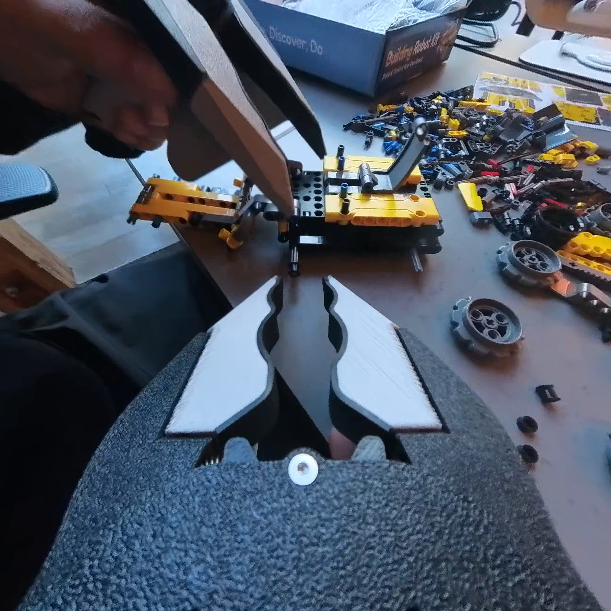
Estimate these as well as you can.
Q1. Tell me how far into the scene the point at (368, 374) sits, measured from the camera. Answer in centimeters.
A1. 7.8 centimeters

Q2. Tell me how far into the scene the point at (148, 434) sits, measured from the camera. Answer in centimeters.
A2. 6.1 centimeters

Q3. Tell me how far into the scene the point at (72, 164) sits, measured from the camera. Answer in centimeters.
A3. 140.3 centimeters

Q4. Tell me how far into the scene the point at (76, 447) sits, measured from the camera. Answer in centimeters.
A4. 15.2 centimeters

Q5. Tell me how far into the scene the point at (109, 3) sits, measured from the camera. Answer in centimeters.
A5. 9.5 centimeters

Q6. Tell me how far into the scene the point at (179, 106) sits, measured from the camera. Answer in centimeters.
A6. 12.4 centimeters

